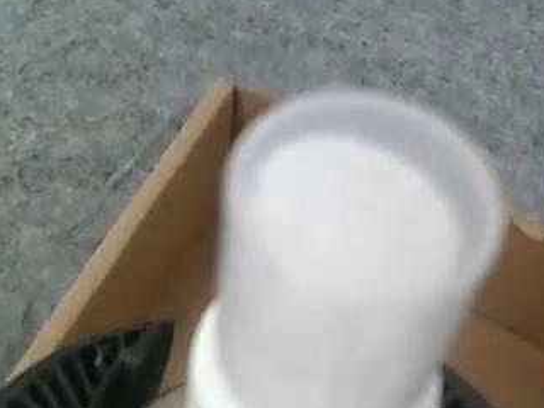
Input: From where the camera sits, does the spot at (x=293, y=29) lie nearer than the spot at (x=524, y=323)? True or false?
Output: false
Input: At what distance from the camera does the spot at (x=72, y=92) appear (millimetres)? Number only.
Output: 241
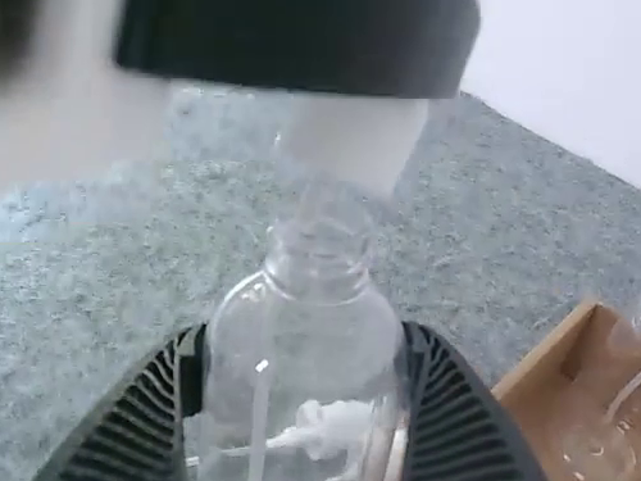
Input: From where the camera sits, does the spot at (x=208, y=159) lie nearer than the spot at (x=623, y=209)? True or false?
Output: true
Input: At what distance from the camera does the spot at (x=485, y=84) appear (millimetres)? Number only.
Output: 544
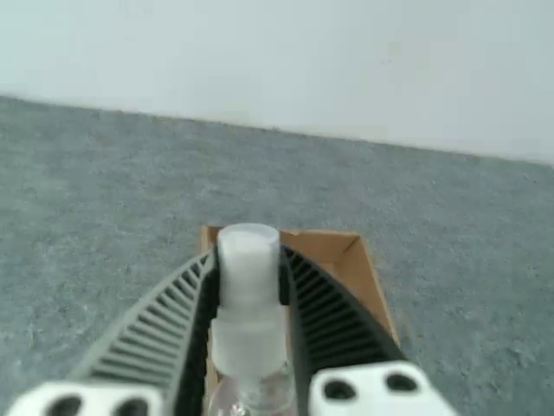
Input: From where the camera sits, does the spot at (x=176, y=89) lie nearer than the spot at (x=491, y=353)? True or false?
Output: false
Input: At what distance from the camera does the spot at (x=352, y=55) appear (millimetres)? Number only.
Output: 522
